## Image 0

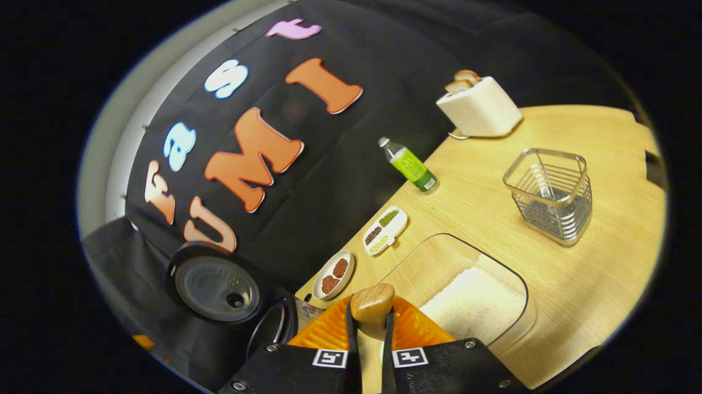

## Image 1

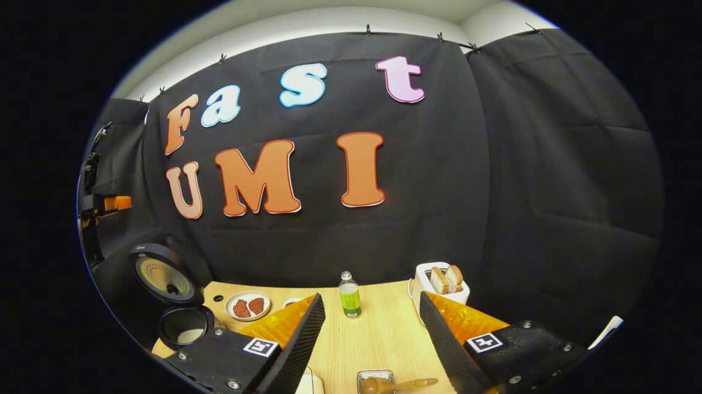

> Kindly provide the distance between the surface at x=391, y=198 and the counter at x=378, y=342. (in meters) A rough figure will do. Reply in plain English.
Straight-line distance, the surface at x=391, y=198 to the counter at x=378, y=342: 0.59 meters.
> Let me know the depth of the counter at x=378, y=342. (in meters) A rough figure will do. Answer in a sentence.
The camera sees the counter at x=378, y=342 at a depth of 0.41 meters.
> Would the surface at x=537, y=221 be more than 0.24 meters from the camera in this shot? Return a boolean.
true
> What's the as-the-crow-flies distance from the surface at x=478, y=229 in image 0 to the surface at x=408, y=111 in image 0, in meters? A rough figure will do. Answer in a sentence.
The straight-line distance between the surface at x=478, y=229 in image 0 and the surface at x=408, y=111 in image 0 is 0.63 meters.
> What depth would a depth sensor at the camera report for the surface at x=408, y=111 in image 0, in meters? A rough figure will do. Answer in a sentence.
The surface at x=408, y=111 in image 0 appears at a camera distance of 0.72 meters.
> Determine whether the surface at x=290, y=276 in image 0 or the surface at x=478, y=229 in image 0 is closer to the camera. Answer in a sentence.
Measured from the camera, the closer of the surface at x=290, y=276 in image 0 and the surface at x=478, y=229 in image 0 is the surface at x=478, y=229 in image 0.
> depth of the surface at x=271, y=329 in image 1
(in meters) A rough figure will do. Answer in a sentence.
The distance from the camera to the surface at x=271, y=329 in image 1 is 0.08 meters.
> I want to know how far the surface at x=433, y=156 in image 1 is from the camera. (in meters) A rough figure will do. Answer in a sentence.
In camera coordinates, the surface at x=433, y=156 in image 1 has a depth of 0.74 meters.
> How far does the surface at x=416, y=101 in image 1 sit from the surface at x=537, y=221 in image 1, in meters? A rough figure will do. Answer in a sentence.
Going straight from the surface at x=537, y=221 in image 1 to the surface at x=416, y=101 in image 1 covers 0.73 meters.
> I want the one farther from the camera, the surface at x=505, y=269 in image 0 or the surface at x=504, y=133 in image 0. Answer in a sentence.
Of the surface at x=505, y=269 in image 0 and the surface at x=504, y=133 in image 0, the more distant from the viewpoint is the surface at x=504, y=133 in image 0.
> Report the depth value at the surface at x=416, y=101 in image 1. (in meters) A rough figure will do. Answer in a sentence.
Measured from the camera, the surface at x=416, y=101 in image 1 is 0.70 meters away.
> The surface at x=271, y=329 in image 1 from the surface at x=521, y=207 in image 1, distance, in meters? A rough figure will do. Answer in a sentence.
The direct distance between the surface at x=271, y=329 in image 1 and the surface at x=521, y=207 in image 1 works out to 0.88 meters.
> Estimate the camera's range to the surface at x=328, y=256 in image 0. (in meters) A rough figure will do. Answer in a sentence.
Looking through the camera, the surface at x=328, y=256 in image 0 is about 0.86 meters away.
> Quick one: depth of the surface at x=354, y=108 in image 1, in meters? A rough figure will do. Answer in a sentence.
The camera sees the surface at x=354, y=108 in image 1 at a depth of 0.71 meters.
